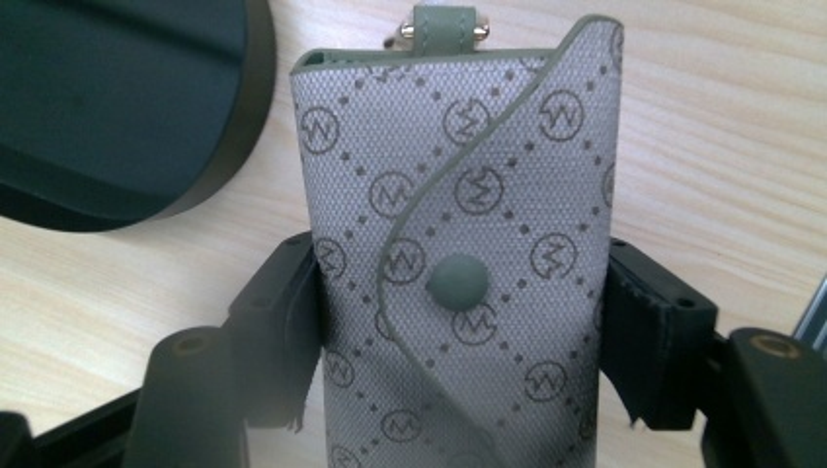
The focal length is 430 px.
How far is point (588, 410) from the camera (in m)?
0.083
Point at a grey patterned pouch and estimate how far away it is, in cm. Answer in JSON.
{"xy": [457, 141], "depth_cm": 7.1}
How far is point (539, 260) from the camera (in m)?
0.074
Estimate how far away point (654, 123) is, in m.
0.179
